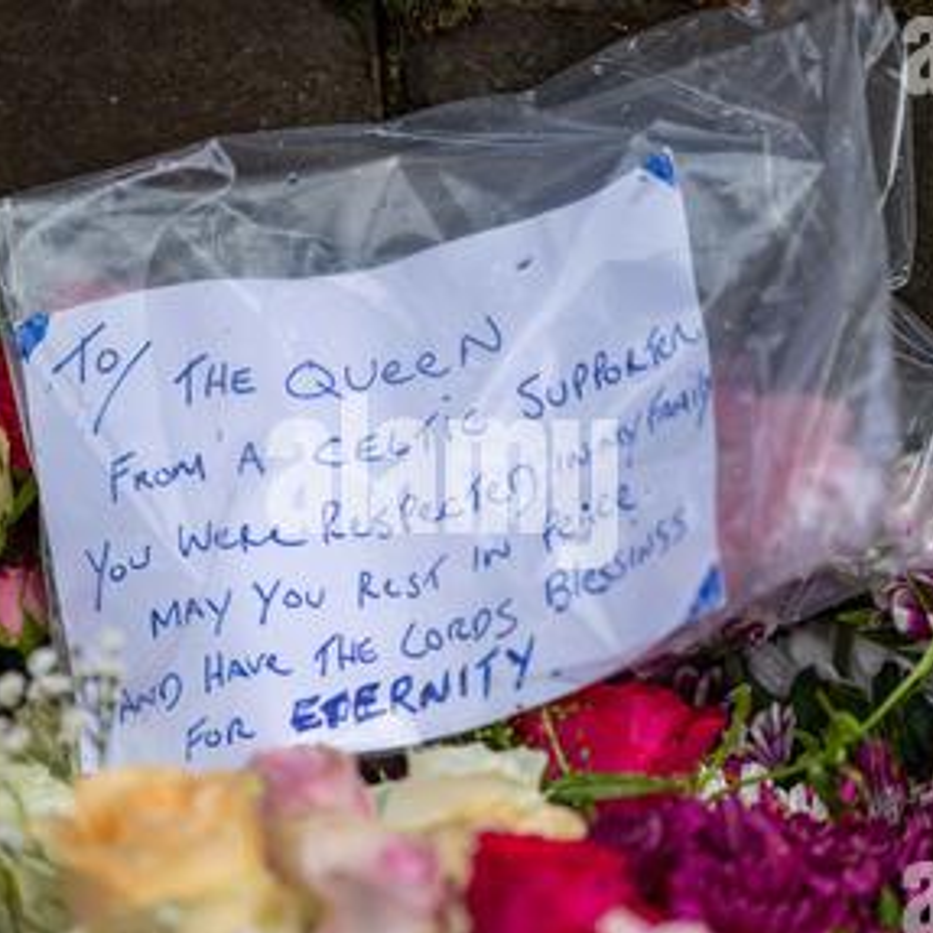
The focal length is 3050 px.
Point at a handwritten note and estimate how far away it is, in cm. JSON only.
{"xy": [385, 479], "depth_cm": 92.4}
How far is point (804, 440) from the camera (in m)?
0.909
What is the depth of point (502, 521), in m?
0.922
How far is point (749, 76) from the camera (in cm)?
95.1
